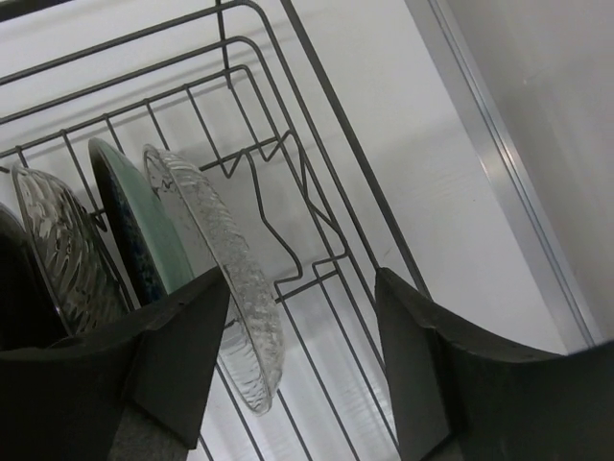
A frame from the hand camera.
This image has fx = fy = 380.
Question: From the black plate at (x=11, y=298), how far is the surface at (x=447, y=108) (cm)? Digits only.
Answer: 32.4

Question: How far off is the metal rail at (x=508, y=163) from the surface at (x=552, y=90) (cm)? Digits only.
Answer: 6.8

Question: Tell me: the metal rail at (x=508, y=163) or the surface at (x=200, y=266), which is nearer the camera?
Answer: surface at (x=200, y=266)

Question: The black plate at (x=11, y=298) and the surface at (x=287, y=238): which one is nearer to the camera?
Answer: black plate at (x=11, y=298)

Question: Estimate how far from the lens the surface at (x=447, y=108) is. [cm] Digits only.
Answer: 32.6

